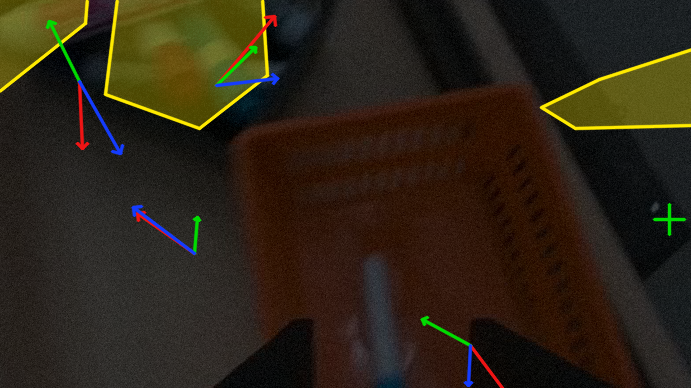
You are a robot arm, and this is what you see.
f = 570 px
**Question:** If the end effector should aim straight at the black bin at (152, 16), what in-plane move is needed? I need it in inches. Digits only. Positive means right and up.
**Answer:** (-3.6, +2.3)

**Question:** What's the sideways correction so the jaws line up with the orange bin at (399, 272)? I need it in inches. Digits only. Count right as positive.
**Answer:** +0.6

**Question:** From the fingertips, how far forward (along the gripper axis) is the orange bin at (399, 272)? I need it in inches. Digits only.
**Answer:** 5.1

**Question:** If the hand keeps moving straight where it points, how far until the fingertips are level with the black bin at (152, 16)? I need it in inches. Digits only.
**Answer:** 6.6

